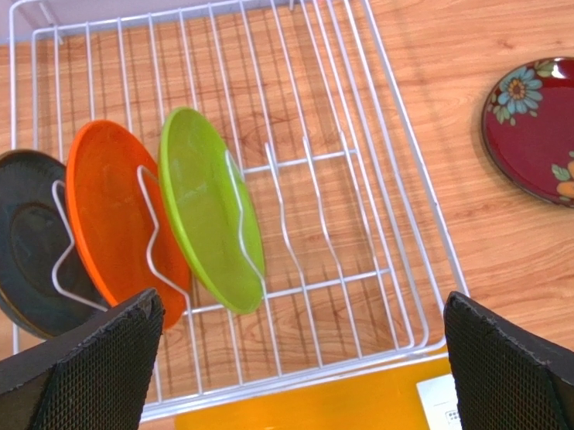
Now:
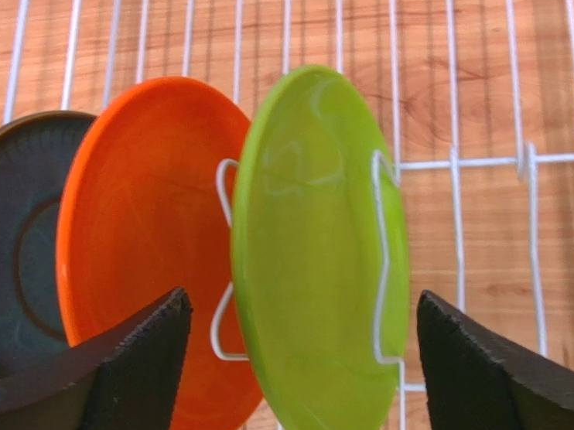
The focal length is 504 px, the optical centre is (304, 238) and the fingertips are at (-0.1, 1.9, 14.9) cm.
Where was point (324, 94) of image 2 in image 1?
[194, 127]
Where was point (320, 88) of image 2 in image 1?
[191, 123]
